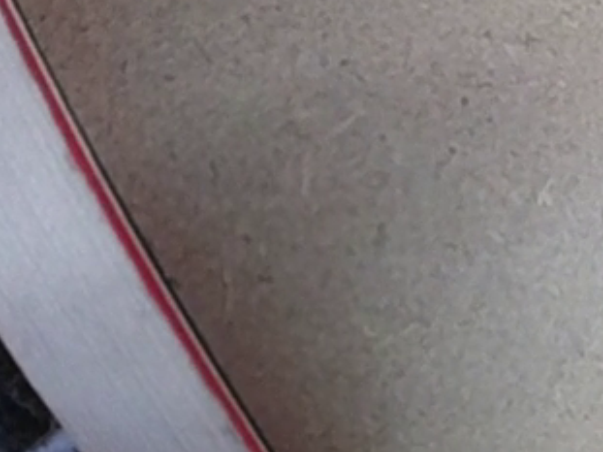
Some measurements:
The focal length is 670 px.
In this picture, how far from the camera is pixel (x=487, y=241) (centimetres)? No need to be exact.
Approximately 8 cm
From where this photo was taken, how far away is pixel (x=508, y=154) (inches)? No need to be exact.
Approximately 3 in
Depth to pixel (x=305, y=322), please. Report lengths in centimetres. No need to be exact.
Approximately 8 cm
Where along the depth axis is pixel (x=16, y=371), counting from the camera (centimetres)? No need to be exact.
Approximately 8 cm
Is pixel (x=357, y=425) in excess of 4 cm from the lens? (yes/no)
Yes
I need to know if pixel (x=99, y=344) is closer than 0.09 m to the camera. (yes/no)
Yes
